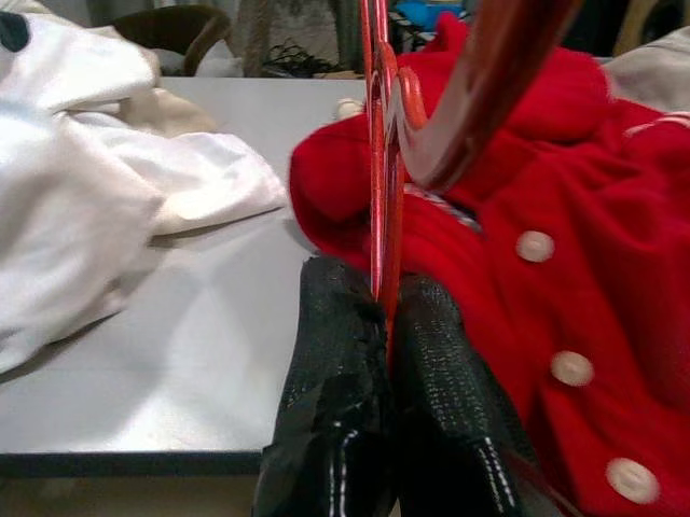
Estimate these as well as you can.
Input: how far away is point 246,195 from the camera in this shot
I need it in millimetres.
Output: 317 millimetres
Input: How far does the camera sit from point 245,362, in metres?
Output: 0.20 metres
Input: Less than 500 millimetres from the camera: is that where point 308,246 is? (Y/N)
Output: Y
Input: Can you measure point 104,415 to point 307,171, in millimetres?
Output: 151 millimetres
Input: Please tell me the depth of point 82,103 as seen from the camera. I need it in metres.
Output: 0.31 metres
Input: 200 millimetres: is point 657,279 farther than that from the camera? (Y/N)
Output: N
